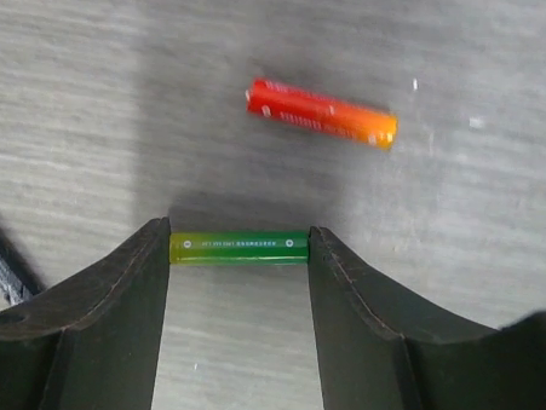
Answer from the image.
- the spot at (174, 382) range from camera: 17.1 cm.
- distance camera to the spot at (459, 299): 15.8 cm.
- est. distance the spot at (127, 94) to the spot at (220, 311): 7.7 cm.
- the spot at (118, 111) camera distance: 14.1 cm.
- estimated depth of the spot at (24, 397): 5.5 cm.
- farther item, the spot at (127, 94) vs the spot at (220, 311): The spot at (220, 311).
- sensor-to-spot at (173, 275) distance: 15.8 cm.
